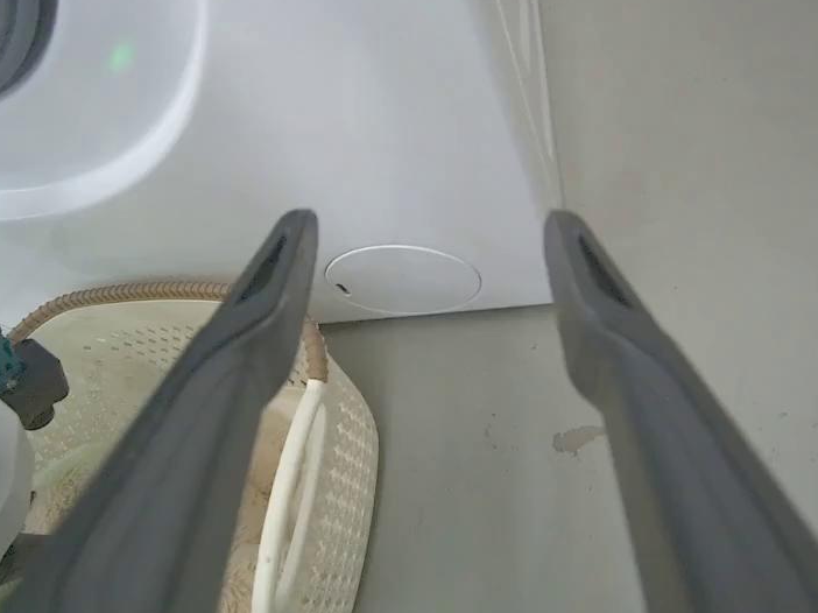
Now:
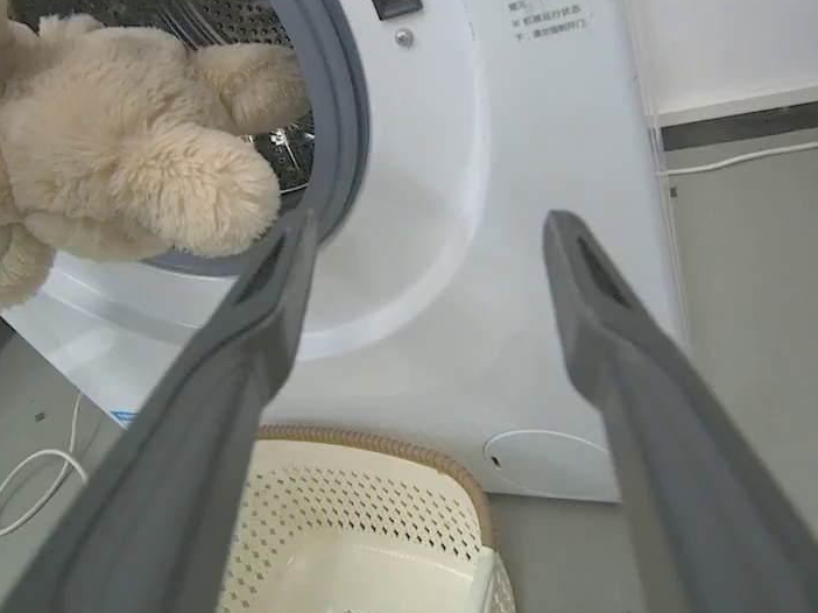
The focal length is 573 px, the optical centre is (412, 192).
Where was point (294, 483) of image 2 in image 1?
[131, 347]
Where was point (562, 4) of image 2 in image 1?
out of view
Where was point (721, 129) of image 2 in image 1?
out of view
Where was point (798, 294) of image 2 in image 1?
[667, 78]
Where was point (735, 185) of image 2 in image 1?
out of view
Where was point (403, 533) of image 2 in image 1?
hidden
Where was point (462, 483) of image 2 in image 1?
hidden
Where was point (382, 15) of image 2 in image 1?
out of view
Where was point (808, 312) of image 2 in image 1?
[676, 96]
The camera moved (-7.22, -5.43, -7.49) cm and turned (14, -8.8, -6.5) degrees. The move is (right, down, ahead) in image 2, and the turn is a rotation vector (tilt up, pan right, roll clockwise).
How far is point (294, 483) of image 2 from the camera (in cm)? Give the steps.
Same point in image 1: (131, 347)
Lens distortion: small
Corrected for the turn = (131, 347) rotated by (-14, 8.8, 6.5) degrees = (189, 464)
Disparity in x = 189 - 294 = -105 px
Pixels from centre = 189 - 412 = -223 px
Depth = (focal length * move right - pixels from centre * move ahead) / disparity = (573 * (-7.22) - (-223) * (-7.49)) / (-105) = (-4137.06 - 1670.27) / (-105) = -5807.33 / (-105) = 55.3 cm
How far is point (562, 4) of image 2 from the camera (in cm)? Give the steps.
Same point in image 1: out of view, so can't triangulate
Depth by eye ~ 23.1 cm
